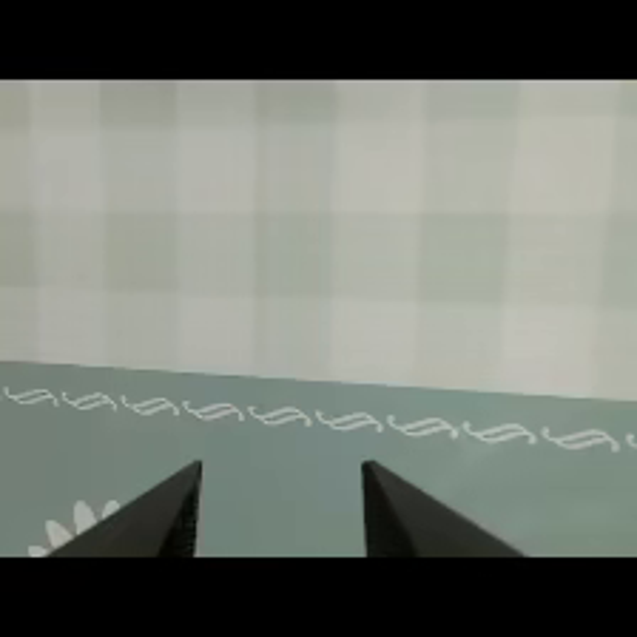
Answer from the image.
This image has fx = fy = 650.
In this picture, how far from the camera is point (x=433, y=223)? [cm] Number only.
30.1
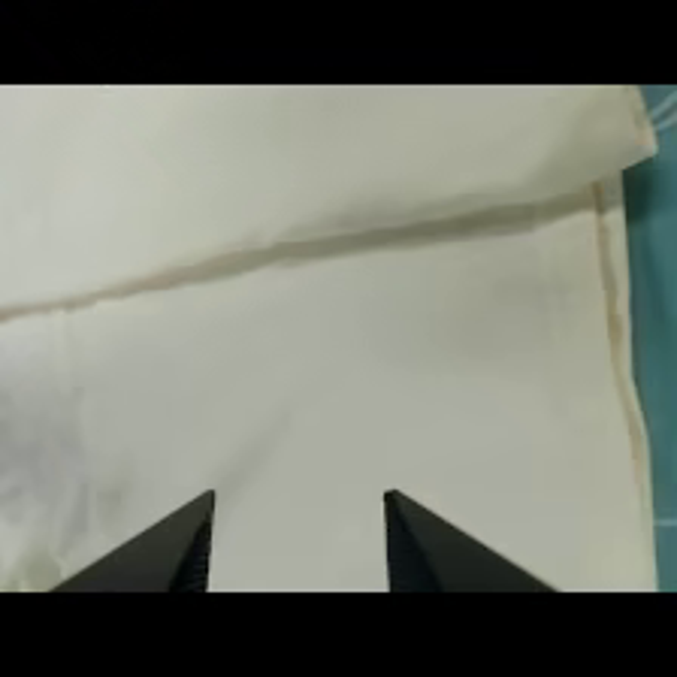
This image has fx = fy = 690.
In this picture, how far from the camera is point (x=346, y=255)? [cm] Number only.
27.8
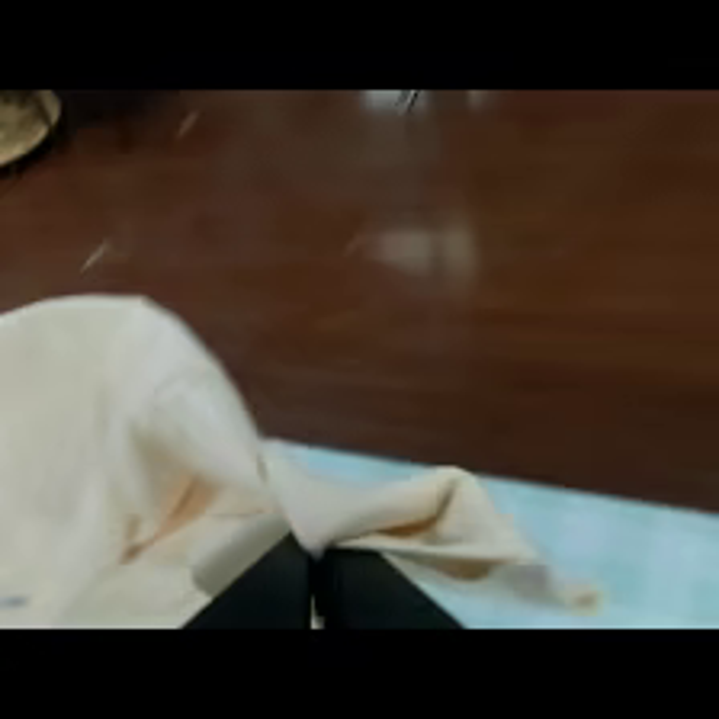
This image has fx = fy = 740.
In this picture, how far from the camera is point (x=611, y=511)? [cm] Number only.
65.0
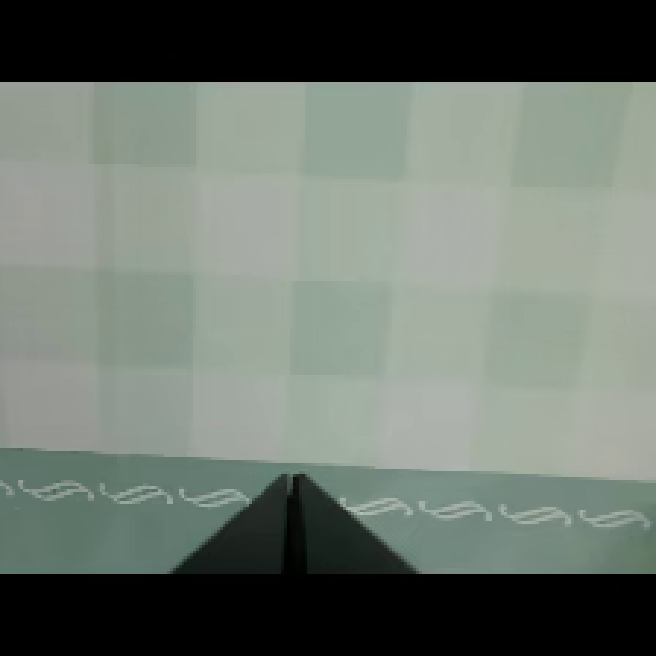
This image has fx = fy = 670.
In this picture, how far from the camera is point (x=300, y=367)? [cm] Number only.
28.7
